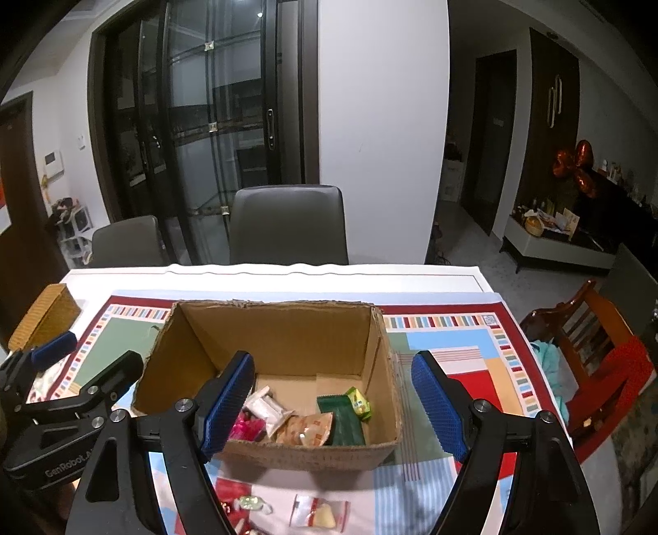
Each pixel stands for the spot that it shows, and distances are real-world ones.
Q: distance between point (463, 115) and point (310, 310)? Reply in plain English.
Point (463, 115) and point (310, 310) sit about 349.7cm from each other.
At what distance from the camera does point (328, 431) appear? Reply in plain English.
Point (328, 431) appears at a camera distance of 23.8cm.
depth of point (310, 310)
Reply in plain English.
Point (310, 310) sits 25.9cm from the camera.
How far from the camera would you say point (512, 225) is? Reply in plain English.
Measured from the camera, point (512, 225) is 180.0cm away.
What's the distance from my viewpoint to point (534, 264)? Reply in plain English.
From the viewpoint of this photo, point (534, 264) is 177.9cm away.
